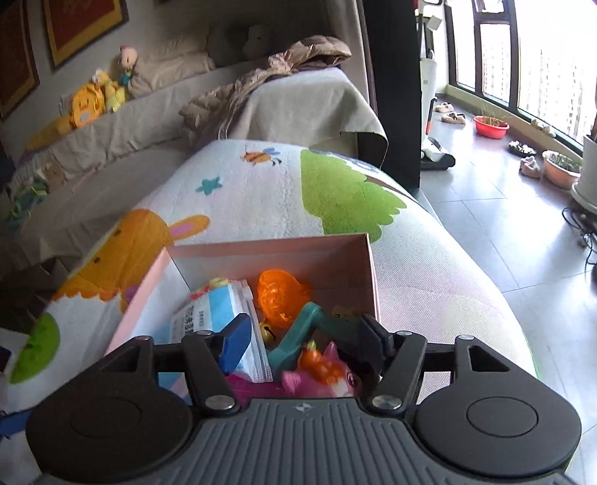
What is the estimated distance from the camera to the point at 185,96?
1.115 m

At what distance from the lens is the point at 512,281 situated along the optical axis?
2.775ft

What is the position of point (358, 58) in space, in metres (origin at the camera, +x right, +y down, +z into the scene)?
(0.189, -0.587, 0.750)

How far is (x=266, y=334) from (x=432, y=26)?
5.674 ft

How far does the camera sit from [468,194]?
1.292m

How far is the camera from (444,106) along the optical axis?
8.126 feet

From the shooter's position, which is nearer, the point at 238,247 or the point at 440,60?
the point at 238,247

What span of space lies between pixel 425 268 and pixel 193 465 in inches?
11.06

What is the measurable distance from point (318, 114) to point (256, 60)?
2.441 ft

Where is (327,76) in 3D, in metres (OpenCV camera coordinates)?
(0.070, -0.414, 0.617)

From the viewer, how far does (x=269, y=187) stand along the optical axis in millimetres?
424

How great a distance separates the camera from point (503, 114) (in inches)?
77.05

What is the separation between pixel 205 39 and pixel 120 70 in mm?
573

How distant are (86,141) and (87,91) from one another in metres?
0.328

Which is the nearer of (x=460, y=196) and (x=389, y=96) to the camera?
(x=389, y=96)

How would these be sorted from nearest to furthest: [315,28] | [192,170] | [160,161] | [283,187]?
1. [283,187]
2. [192,170]
3. [160,161]
4. [315,28]

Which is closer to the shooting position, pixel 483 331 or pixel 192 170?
pixel 483 331

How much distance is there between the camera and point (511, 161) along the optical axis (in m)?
1.525

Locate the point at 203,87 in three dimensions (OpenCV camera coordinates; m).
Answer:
(-0.429, -0.704, 1.100)

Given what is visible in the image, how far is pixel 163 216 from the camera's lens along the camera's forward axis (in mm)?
413

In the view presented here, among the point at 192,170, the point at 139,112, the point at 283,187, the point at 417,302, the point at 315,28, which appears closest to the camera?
the point at 417,302

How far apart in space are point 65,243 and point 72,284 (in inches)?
31.72

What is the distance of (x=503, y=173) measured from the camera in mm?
1418
